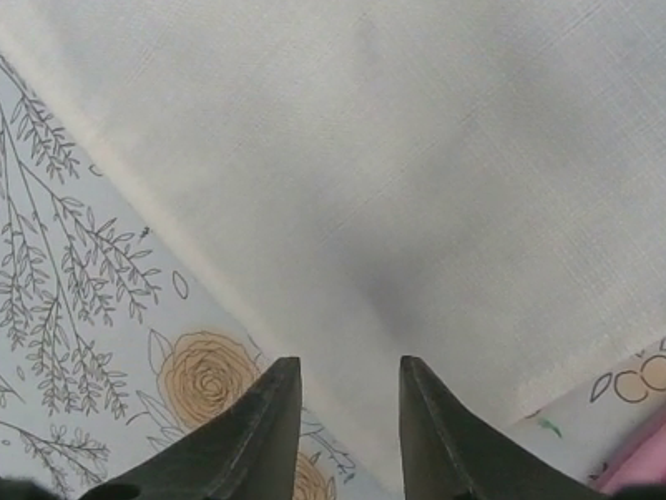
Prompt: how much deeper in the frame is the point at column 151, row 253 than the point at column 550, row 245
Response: 1.8 inches

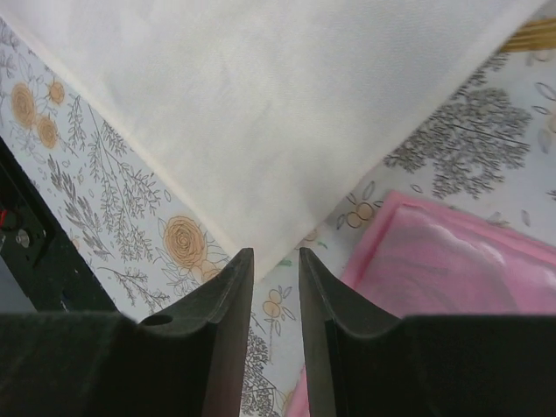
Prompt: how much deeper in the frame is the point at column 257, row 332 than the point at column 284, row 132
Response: 1.5 inches

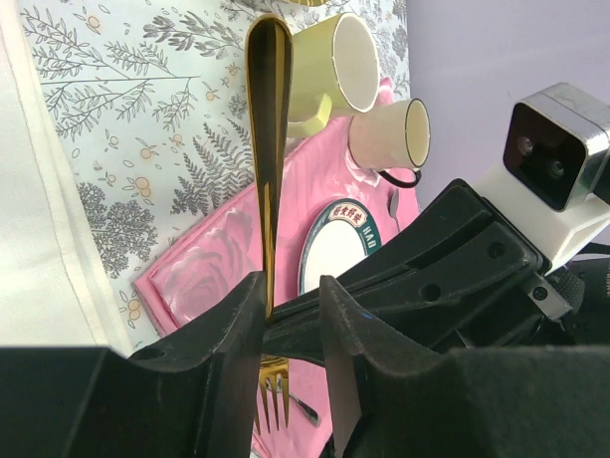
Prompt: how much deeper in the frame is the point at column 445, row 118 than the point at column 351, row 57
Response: 13.8 inches

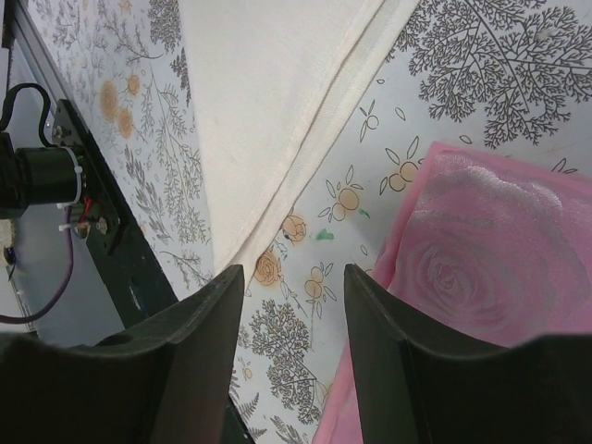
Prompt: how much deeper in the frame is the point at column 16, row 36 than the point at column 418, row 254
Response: 14.7 inches

